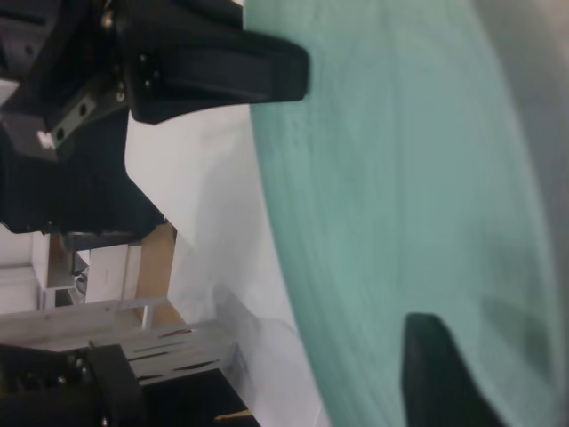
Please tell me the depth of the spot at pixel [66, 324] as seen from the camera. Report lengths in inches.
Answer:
57.8
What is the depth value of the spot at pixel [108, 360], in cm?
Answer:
54.4
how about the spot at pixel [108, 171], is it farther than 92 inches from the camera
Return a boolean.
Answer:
false
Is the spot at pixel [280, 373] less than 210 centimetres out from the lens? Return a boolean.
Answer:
true
